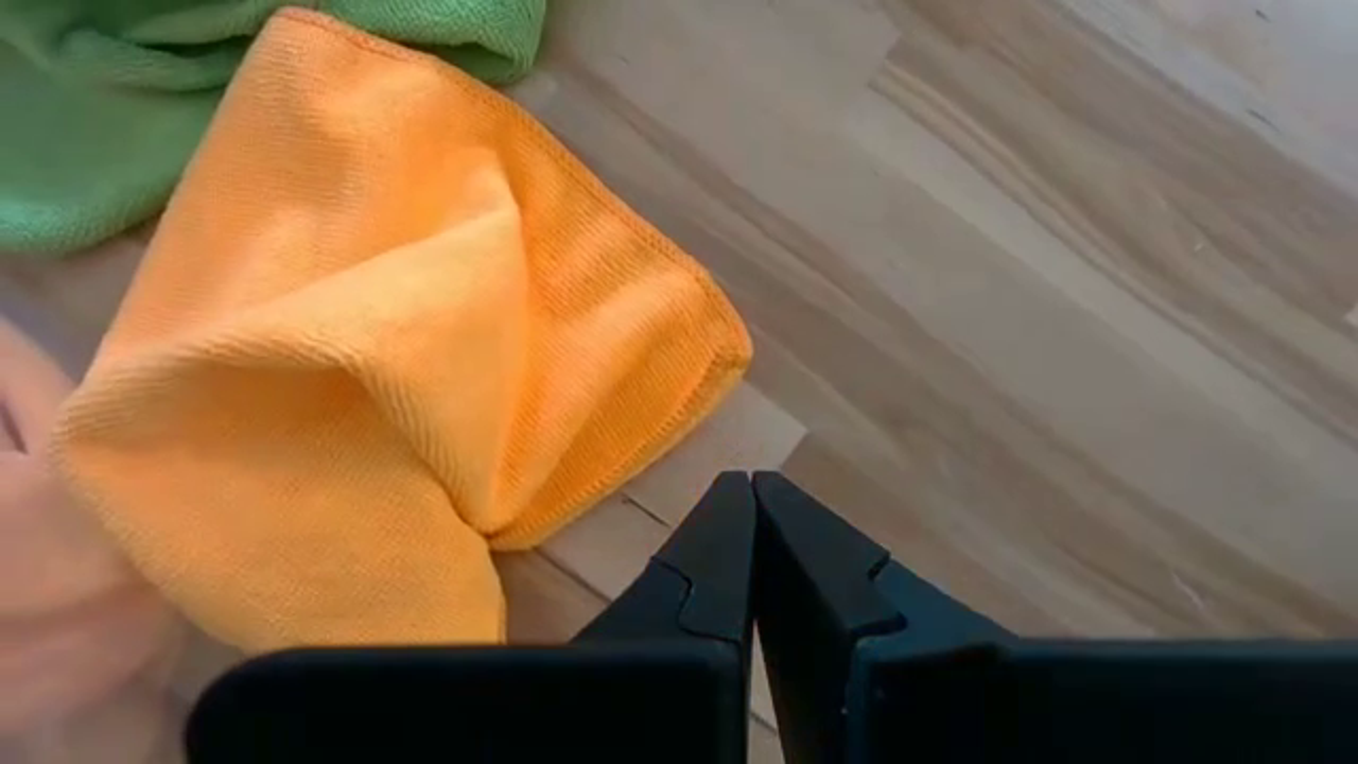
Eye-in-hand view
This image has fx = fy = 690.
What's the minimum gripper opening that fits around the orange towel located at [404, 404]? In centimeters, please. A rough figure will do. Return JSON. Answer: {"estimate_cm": 17}
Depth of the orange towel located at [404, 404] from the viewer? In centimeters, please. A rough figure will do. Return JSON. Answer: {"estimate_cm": 17}
